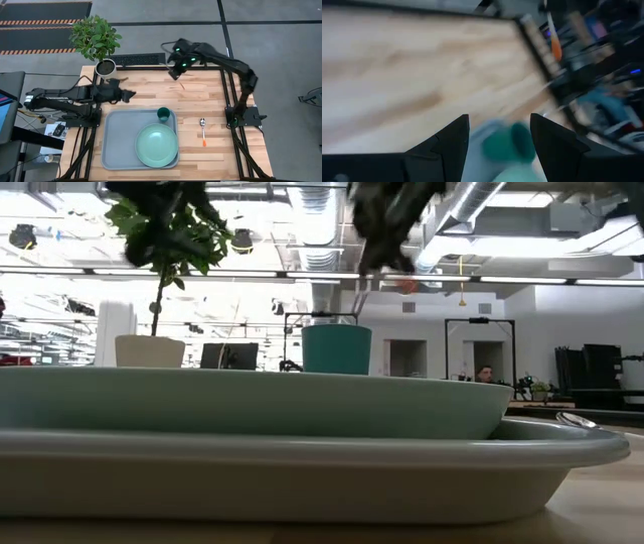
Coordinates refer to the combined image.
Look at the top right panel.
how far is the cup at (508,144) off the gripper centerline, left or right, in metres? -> I'd say 0.031 m right.
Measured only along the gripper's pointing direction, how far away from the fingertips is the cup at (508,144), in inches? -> Roughly 5.6 in.
